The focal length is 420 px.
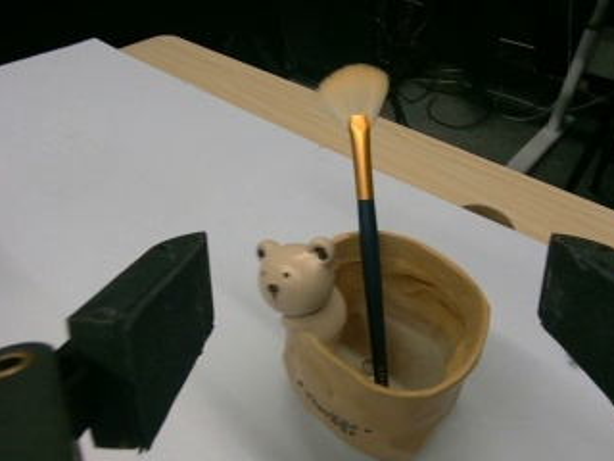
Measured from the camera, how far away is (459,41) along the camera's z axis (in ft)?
5.462

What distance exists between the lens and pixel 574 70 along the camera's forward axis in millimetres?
1223

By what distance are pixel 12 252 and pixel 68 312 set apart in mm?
77

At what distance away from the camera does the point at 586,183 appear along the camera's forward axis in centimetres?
125.2

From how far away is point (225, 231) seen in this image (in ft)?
0.981

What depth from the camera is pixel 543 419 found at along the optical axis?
0.191m

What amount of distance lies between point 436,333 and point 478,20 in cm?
169.1

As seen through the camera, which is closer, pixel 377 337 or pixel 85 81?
pixel 377 337

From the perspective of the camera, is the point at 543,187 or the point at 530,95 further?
the point at 530,95

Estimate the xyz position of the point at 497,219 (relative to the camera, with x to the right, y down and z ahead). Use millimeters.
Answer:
(151, -8, 317)

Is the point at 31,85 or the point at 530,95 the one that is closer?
the point at 31,85

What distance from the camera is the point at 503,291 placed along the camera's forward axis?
243 mm

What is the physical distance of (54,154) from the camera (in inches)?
14.95

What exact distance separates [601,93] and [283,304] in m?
1.652

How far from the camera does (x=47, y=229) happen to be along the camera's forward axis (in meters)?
0.313

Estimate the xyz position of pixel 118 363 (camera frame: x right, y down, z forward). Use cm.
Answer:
(-2.8, 2.0, 6.4)

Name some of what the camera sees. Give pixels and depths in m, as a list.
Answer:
- tan holder (396, 417): 0.144 m

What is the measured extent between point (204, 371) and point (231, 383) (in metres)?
0.017
